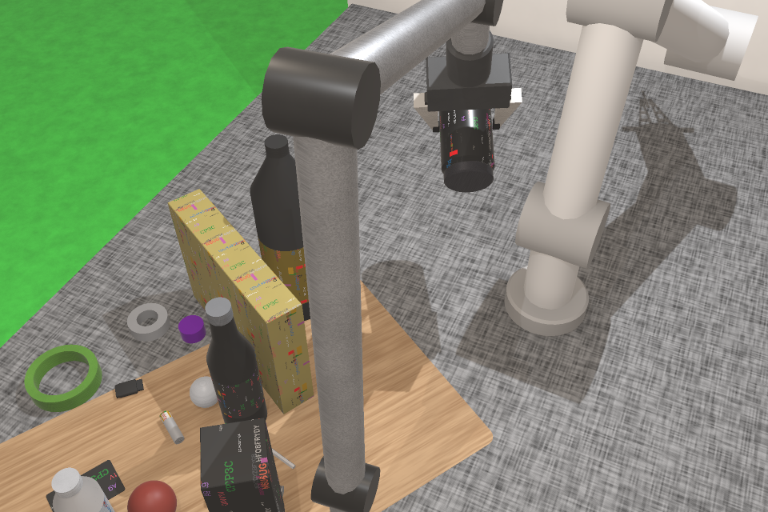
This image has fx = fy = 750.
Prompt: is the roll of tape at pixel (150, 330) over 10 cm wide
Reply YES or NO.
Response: NO

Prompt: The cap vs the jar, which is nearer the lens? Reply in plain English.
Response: That's the jar.

